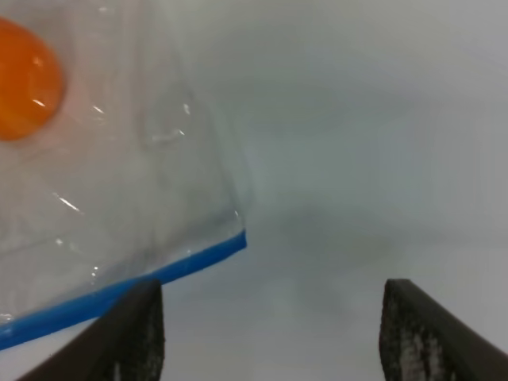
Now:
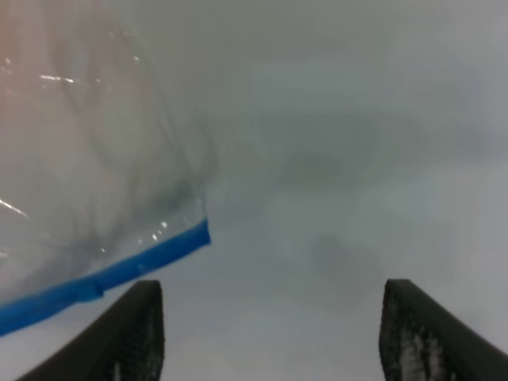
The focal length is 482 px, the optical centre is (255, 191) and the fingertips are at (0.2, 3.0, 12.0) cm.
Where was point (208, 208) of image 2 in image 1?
[246, 224]
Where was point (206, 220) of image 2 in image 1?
[245, 231]
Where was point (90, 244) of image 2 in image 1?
[147, 253]
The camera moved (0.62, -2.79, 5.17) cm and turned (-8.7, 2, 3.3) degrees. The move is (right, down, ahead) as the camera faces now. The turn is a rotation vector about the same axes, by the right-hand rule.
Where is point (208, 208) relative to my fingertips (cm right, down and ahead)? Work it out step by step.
Same point in image 1: (246, 224)
Lens distortion: small
With the camera's turn undone = (246, 224) rotated by (8.7, -2, -3.3) degrees = (229, 152)
Shift in y = 152 - 208 = -56 px
Pixels from centre = 152 - 191 = -39 px
Depth = (focal length * move down - pixels from centre * move ahead) / shift = (482 * (-2.79) - (-39) * 5.17) / (-56) = (-1344.78 - (-201.63)) / (-56) = -1143.15 / (-56) = 20.4 cm
Right of the camera = (x - centre x) * depth / focal length = (208 - 255) * 20.4 / 482 = -2.0 cm
Down from the camera = (y - centre y) * depth / focal length = (208 - 191) * 20.4 / 482 = 0.7 cm
From the fingertips = (right, down, depth) - fingertips = (-2.0, 0.7, 20.4) - (0.2, 3.0, 12.0) = (-2.2, -2.3, 8.4) cm
Is that point where the fingertips would close? no
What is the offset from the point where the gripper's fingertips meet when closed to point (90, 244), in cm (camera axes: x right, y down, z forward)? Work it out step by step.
Same point in image 1: (147, 253)
Lens distortion: small
With the camera's turn undone = (147, 253) rotated by (8.7, -2, -3.3) degrees = (132, 186)
Shift in y = 186 - 244 = -58 px
Pixels from centre = 186 - 191 = -5 px
Depth = (focal length * move down - pixels from centre * move ahead) / shift = (482 * (-2.79) - (-5) * 5.17) / (-58) = (-1344.78 - (-25.85)) / (-58) = -1318.93 / (-58) = 22.7 cm
Right of the camera = (x - centre x) * depth / focal length = (90 - 255) * 22.7 / 482 = -7.8 cm
Down from the camera = (y - centre y) * depth / focal length = (244 - 191) * 22.7 / 482 = 2.5 cm
From the fingertips = (right, down, depth) - fingertips = (-7.8, 2.5, 22.7) - (0.2, 3.0, 12.0) = (-8.0, -0.5, 10.7) cm
Is that point where the fingertips would close? no
